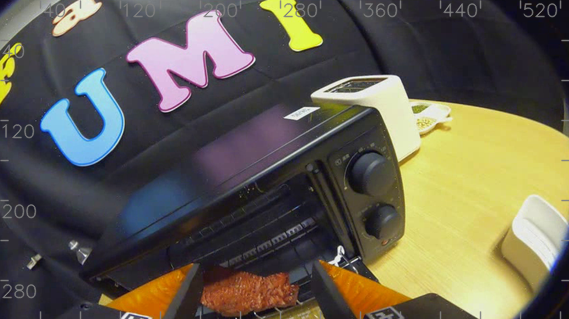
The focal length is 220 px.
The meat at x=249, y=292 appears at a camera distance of 16.1 cm.
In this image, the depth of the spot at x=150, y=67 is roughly 56.5 cm.
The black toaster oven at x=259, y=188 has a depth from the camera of 13.5 cm.
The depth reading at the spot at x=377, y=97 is 31.3 cm.
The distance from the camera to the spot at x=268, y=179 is 13.6 cm.
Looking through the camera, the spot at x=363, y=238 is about 18.6 cm away.
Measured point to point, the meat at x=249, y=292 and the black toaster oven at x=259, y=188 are 11.7 cm apart.
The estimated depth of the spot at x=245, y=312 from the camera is 15.3 cm.
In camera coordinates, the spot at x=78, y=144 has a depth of 50.7 cm.
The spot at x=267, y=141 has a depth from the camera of 18.8 cm.
